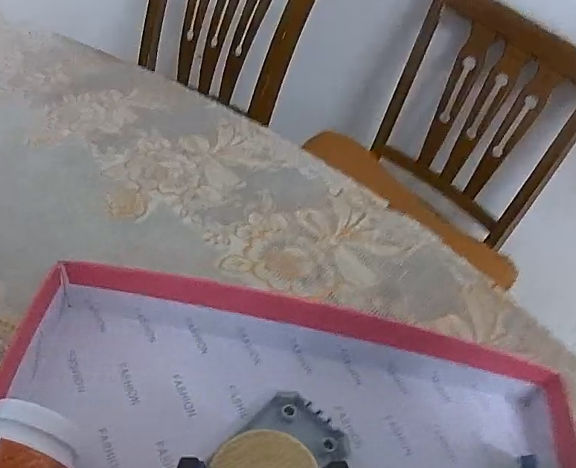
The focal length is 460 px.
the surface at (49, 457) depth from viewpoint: 12.7 centimetres.
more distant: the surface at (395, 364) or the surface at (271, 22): The surface at (271, 22).
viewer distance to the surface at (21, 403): 13.5 centimetres.
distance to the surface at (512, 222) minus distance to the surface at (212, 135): 49.0 centimetres.
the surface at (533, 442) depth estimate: 21.7 centimetres.
